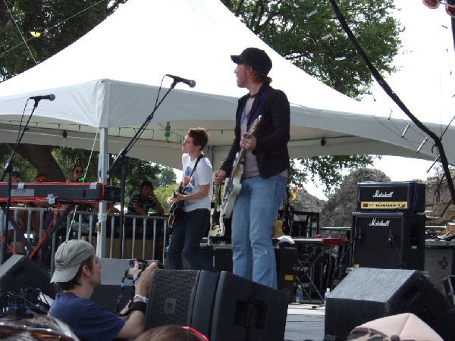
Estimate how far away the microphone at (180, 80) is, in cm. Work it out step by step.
Edges: (165, 75), (195, 82)
Real size parallel to the image plane ~ 28.6 cm
Apparent size = sqrt((195 - 165)**2 + (82 - 75)**2) = 31 px
Focal length ~ 1140 px
Distance from the camera = focal length * real size / apparent size = 1140 * 28.6 / 31 = 1051.7 cm
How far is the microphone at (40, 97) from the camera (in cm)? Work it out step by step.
Edges: (29, 97), (55, 97)
Real size parallel to the image plane ~ 24.7 cm
Apparent size = 55 - 29 = 26 px
Distance from the camera = focal length * real size / apparent size = 1140 * 24.7 / 26 = 1083.0 cm
